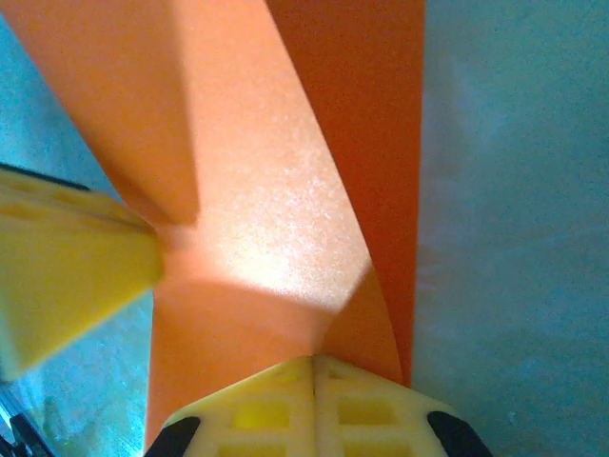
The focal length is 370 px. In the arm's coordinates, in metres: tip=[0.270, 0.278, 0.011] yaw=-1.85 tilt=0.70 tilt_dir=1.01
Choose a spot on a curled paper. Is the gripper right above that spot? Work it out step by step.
Curled paper: pixel (276, 219)
Where the gripper would land: (317, 371)
Gap right in the image: about -0.010 m
Gap up in the image: about 0.039 m
Image right, in the arm's axes = (cos(yaw), sin(yaw)) = (cos(-1.85), sin(-1.85)) = (-0.276, -0.961)
Image up, in the arm's axes = (-sin(yaw), cos(yaw)) = (0.961, -0.276)
Move = gap right * image right + gap up * image up = -0.010 * (-0.276, -0.961) + 0.039 * (0.961, -0.276) = (0.040, -0.001) m
New position = tip + move = (0.270, 0.278) + (0.040, -0.001) = (0.310, 0.277) m
Length of the move = sqrt(0.040^2 + (-0.001)^2) = 0.040 m
Lined up (within 0.02 m)? 0.040 >= 0.02, so no
